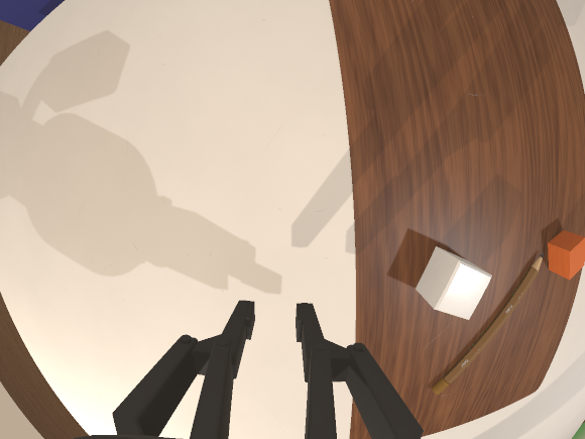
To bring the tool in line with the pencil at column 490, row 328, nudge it right.
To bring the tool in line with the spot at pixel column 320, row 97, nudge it right.
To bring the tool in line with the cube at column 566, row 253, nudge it right.
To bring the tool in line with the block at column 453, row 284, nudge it right.
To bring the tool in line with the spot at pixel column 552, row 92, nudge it right.
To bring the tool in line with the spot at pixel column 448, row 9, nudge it right.
